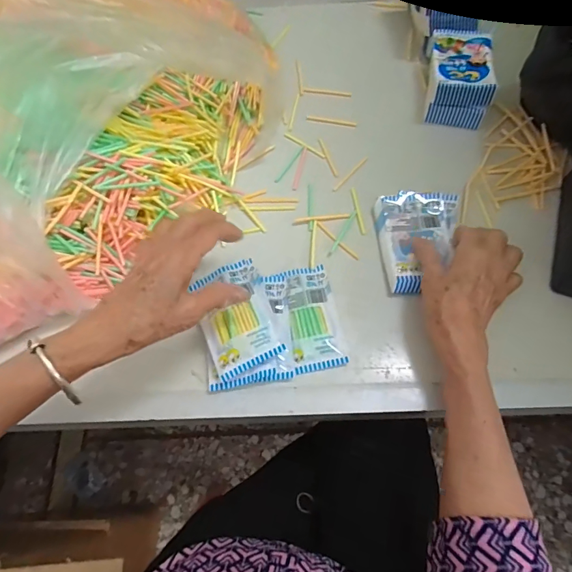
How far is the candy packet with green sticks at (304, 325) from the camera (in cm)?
38.6
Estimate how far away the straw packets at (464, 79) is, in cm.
48.9
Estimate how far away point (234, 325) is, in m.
0.364
